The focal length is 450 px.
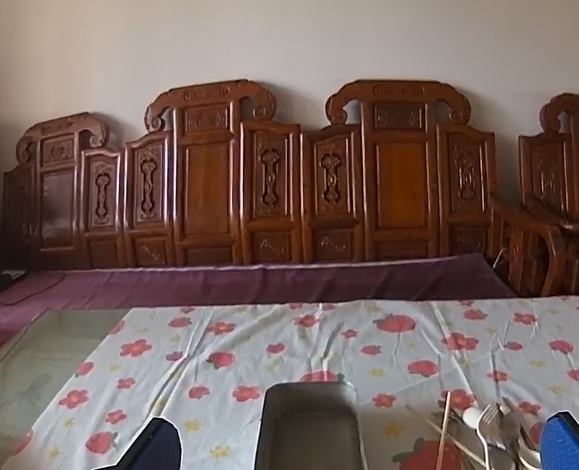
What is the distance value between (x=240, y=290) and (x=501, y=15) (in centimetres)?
139.1

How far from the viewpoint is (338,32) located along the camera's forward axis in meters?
1.543

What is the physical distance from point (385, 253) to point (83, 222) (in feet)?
4.046

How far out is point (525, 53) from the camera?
1.442 meters

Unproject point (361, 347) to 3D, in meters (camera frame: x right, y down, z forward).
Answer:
(0.125, 0.199, 0.762)

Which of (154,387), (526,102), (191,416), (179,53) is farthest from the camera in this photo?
(179,53)

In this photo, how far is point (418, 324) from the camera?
83.4 cm

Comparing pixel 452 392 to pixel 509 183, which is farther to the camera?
pixel 509 183

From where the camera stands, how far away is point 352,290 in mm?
1299

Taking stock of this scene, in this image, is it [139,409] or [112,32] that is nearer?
[139,409]

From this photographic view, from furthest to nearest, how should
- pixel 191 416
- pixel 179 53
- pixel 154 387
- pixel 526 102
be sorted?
pixel 179 53, pixel 526 102, pixel 154 387, pixel 191 416

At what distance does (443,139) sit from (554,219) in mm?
500

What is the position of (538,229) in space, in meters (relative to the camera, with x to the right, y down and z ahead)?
(0.647, -0.030, 1.039)

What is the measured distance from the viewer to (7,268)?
177.6 cm

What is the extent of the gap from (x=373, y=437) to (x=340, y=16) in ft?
4.844

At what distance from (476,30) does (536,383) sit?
1371 mm

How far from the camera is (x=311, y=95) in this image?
1613 millimetres

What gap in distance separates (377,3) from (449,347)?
4.317 feet

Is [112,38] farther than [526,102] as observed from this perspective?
Yes

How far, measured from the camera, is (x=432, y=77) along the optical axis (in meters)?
1.529

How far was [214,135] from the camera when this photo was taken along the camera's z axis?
1.641m

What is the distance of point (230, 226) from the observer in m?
1.642

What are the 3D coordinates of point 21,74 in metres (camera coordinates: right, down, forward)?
(-1.289, -0.791, 1.743)
